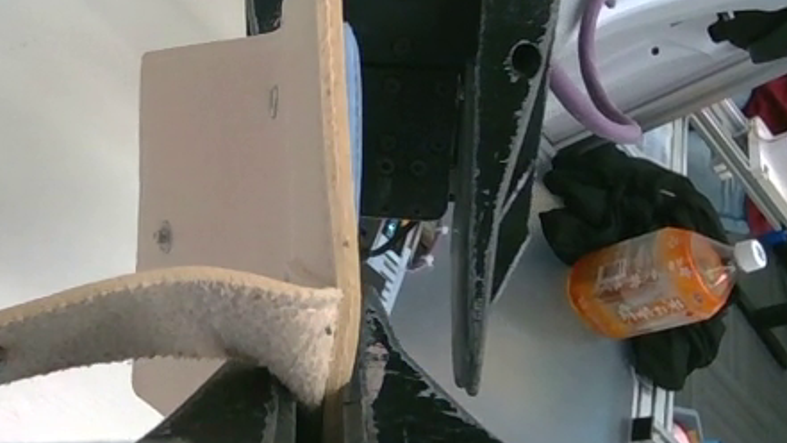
(1) Suppose a robot must pull the orange bottle at (650,284), not push it, so it ends up further off-centre in the image. Which side of the orange bottle at (650,284) should the gripper hold, right or left?
A: right
B: left
Solution: A: right
(2) Is it false that the beige card holder at (240,292) sits left of the photo's centre?
A: no
B: yes
Solution: A: no
